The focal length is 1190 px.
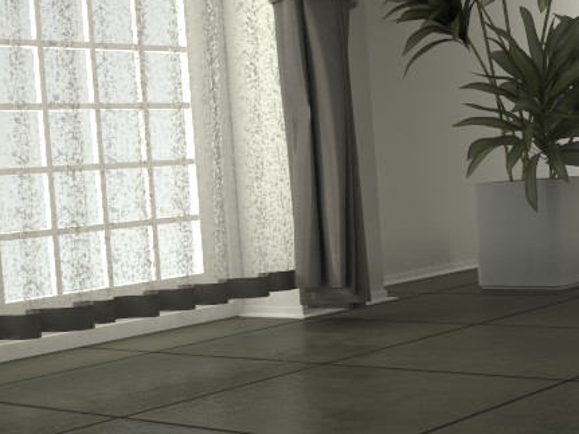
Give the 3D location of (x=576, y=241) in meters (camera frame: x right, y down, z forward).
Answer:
(0.93, 0.08, 3.82)

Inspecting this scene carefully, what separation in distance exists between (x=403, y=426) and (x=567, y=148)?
2.05 m

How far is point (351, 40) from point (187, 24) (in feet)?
2.44

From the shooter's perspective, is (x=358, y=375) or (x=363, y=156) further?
(x=363, y=156)

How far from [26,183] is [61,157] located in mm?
122

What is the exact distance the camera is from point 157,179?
3099 mm

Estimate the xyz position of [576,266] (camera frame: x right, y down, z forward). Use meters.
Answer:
(0.93, 0.16, 3.81)

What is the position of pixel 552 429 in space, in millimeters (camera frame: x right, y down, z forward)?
(415, 335, 1856)

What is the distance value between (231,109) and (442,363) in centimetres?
107

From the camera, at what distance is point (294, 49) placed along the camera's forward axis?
3.22 m

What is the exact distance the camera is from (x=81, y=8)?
2.93 meters

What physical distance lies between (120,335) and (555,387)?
151cm

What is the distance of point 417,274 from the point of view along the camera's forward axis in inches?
176

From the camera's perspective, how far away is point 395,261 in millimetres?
4381

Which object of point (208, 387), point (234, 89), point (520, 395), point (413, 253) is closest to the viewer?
point (520, 395)

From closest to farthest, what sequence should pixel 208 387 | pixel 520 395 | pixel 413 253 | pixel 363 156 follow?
pixel 520 395 < pixel 208 387 < pixel 363 156 < pixel 413 253

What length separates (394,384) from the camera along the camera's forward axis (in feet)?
7.68

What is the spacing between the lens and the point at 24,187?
272 centimetres

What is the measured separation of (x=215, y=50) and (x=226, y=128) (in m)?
0.23

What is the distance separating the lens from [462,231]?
4.71m

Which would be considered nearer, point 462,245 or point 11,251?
point 11,251

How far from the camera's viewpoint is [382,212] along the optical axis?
4.33 meters

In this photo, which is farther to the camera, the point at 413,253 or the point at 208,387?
the point at 413,253
